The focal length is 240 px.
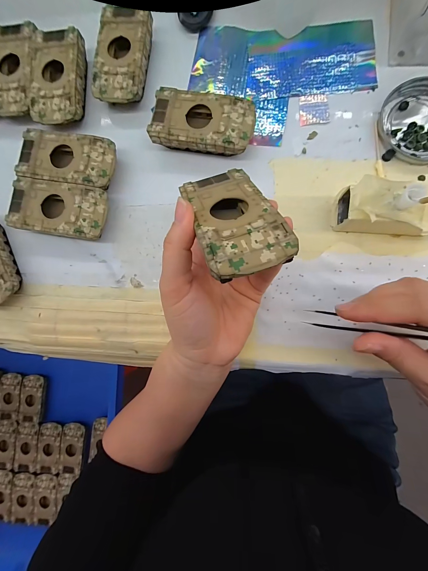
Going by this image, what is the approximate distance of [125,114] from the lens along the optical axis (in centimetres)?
25.8

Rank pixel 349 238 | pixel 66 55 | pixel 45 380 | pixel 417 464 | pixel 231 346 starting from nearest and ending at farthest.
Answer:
1. pixel 231 346
2. pixel 349 238
3. pixel 66 55
4. pixel 417 464
5. pixel 45 380

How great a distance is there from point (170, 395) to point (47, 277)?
0.591 ft

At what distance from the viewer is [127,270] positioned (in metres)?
0.248

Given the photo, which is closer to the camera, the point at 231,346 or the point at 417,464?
the point at 231,346

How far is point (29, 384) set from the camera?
529mm

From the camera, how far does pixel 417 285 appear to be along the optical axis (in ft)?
0.503

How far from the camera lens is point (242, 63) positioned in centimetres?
25.1

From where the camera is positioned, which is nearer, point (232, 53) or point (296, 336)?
point (296, 336)

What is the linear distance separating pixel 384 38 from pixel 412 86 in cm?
5.8

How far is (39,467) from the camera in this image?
51.0cm

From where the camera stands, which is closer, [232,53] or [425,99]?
[425,99]

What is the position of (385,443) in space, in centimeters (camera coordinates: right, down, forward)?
(24.4, 22.6, 34.7)

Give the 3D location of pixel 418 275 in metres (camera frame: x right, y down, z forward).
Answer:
(0.183, -0.009, 0.217)

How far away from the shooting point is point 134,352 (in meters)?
0.236

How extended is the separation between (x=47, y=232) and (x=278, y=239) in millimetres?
223

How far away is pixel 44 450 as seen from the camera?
20.29 inches

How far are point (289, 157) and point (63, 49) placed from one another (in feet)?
0.841

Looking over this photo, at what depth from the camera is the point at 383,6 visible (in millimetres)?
238

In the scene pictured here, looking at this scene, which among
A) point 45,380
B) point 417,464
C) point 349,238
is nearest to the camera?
point 349,238

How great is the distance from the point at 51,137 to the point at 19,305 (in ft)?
0.572

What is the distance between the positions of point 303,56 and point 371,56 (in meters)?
0.065

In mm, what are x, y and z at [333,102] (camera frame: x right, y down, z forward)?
(118, -180, 239)
